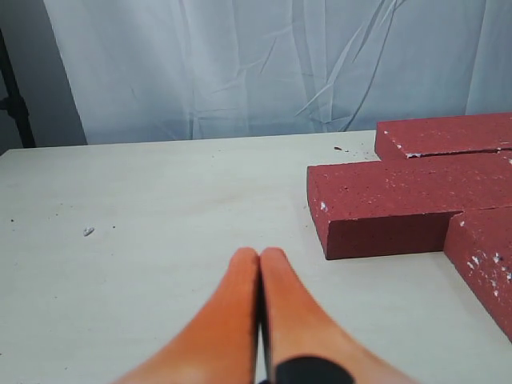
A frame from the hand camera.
Query: In gripper-forward terms, how far away is the brick at (478, 236) from the tips?
Result: approx. 208 mm
Query: How far must the arm move sideways so the gripper is aligned with the brick at (478, 236)?
Result: right by 196 mm
